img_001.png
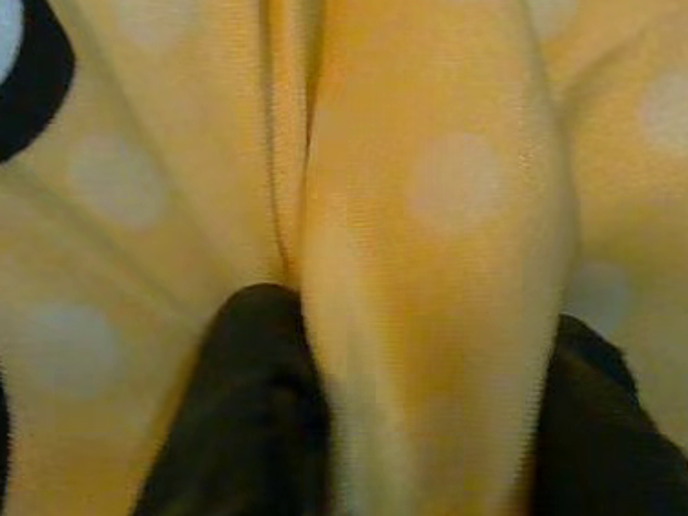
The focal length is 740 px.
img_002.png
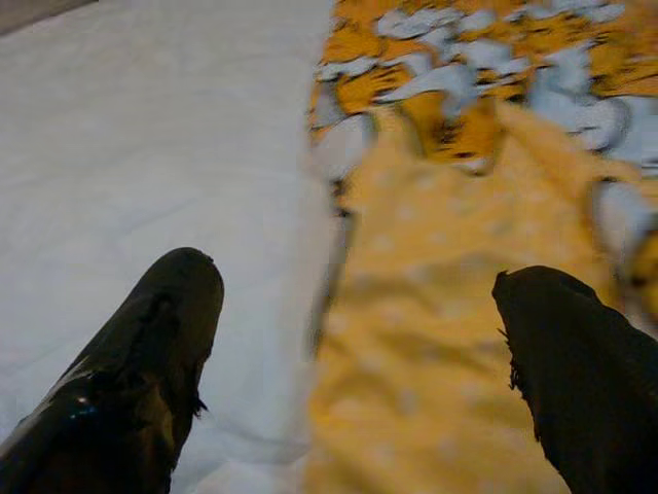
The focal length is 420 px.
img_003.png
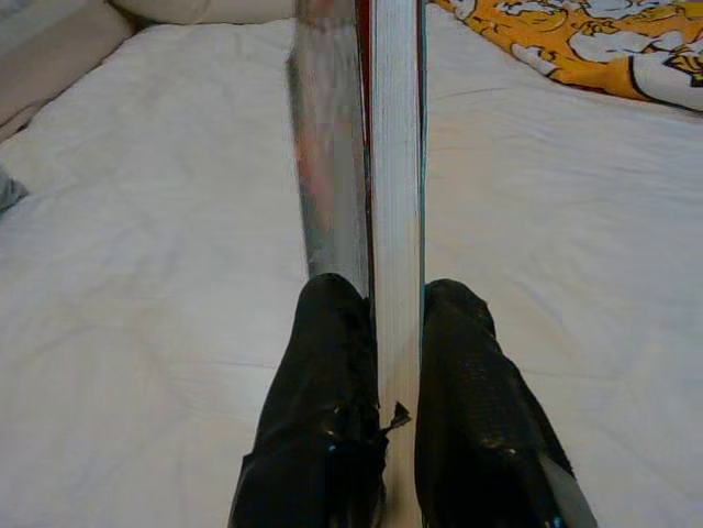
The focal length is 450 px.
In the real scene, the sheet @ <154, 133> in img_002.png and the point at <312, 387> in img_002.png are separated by 14.2 inches, point to point.
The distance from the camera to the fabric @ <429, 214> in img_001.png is 3.1 inches.
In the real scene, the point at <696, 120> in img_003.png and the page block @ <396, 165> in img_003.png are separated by 24.5 inches, point to point.
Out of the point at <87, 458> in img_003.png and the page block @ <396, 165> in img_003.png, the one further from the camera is the point at <87, 458> in img_003.png.
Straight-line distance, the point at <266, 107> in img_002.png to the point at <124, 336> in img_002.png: 18.7 inches.
